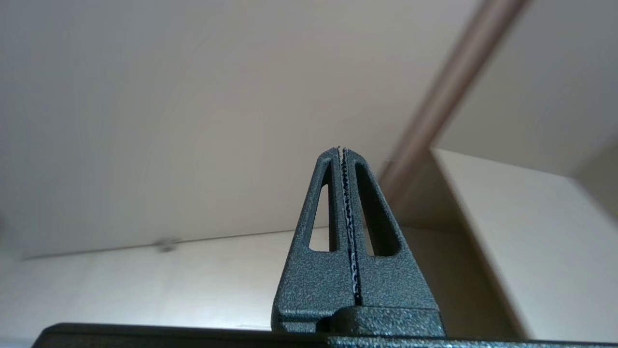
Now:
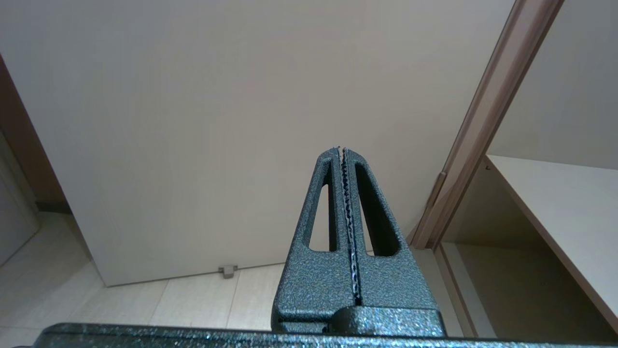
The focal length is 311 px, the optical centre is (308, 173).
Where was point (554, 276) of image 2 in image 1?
[474, 258]
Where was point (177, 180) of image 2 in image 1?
[112, 151]
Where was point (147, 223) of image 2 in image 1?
[76, 193]
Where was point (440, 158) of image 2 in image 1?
[391, 147]
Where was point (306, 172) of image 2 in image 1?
[257, 151]
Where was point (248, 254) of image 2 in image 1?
[191, 227]
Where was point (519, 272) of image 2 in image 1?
[446, 254]
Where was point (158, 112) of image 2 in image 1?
[88, 74]
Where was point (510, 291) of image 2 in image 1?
[437, 271]
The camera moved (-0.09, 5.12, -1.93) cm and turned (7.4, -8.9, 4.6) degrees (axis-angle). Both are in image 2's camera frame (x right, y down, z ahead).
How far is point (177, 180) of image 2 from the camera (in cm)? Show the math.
Match in image 1: (112, 151)
Lens distortion: small
Without the rotation = (112, 151) rotated by (-7.4, 8.9, -4.6) degrees = (174, 204)
Parallax in y = 204 - 180 = 24 px
Pixels from centre = 204 - 173 = 31 px
Depth = (focal length × move down - pixels from centre × move ahead) / parallax = (311 × 5.12 - 31 × (-1.93)) / 24 = (1592.32 - (-59.83)) / 24 = 1652.15 / 24 = 68.8 cm
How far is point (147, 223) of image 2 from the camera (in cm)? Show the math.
Match in image 1: (76, 193)
Lens distortion: small
Without the rotation = (76, 193) rotated by (-7.4, 8.9, -4.6) degrees = (144, 246)
Parallax in y = 246 - 223 = 23 px
Pixels from centre = 246 - 173 = 73 px
Depth = (focal length × move down - pixels from centre × move ahead) / parallax = (311 × 5.12 - 73 × (-1.93)) / 23 = (1592.32 - (-140.89)) / 23 = 1733.21 / 23 = 75.4 cm
